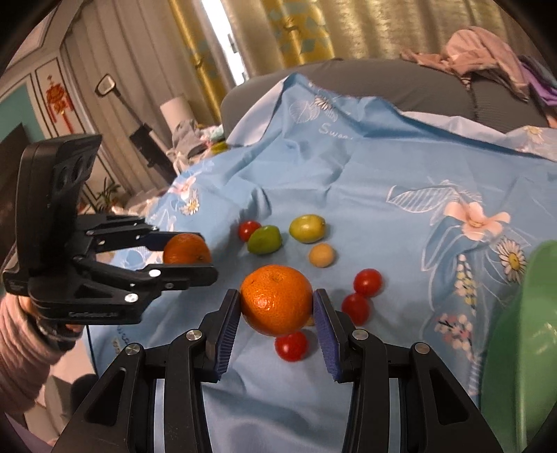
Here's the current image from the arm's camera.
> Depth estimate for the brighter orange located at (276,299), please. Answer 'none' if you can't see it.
About 10.8 centimeters
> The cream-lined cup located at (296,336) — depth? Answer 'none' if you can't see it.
none
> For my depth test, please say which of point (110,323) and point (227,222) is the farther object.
Point (227,222)
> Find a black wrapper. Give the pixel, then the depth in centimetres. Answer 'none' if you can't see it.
none
